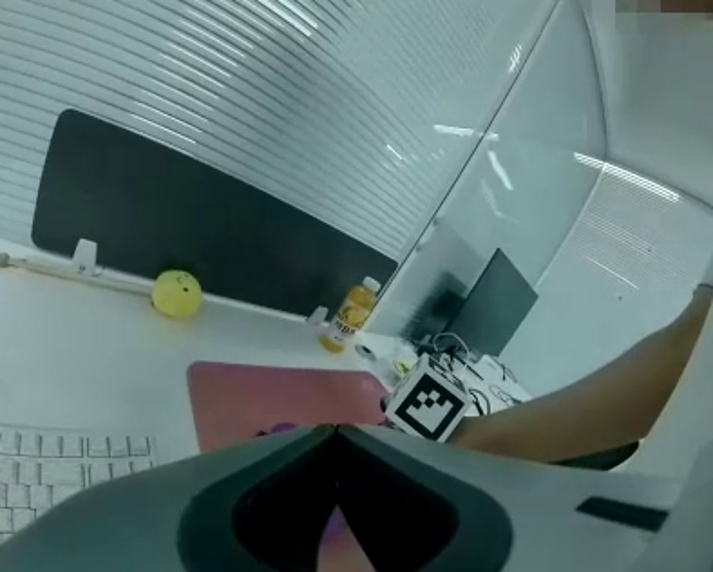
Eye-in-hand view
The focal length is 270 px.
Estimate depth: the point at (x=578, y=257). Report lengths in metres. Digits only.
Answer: 1.51
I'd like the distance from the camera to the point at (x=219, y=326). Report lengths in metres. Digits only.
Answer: 0.48
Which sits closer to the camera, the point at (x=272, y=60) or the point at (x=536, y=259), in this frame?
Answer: point at (x=272, y=60)
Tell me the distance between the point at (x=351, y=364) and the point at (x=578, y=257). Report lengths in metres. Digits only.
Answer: 1.71
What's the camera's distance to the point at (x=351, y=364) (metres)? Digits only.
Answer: 0.65
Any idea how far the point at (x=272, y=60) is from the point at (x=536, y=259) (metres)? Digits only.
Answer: 1.60
